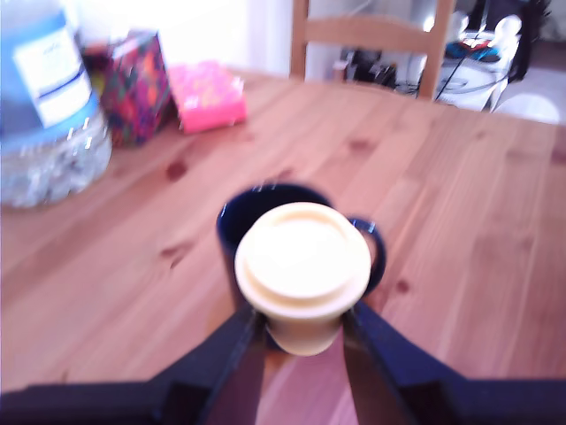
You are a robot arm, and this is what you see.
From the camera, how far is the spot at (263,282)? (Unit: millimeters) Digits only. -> 100
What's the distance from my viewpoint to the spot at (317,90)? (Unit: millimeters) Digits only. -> 647
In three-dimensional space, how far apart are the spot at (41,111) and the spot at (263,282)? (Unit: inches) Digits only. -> 15.4
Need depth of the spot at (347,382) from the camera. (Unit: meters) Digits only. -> 0.281
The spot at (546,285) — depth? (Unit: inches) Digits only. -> 13.0
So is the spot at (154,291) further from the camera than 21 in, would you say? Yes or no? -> No.
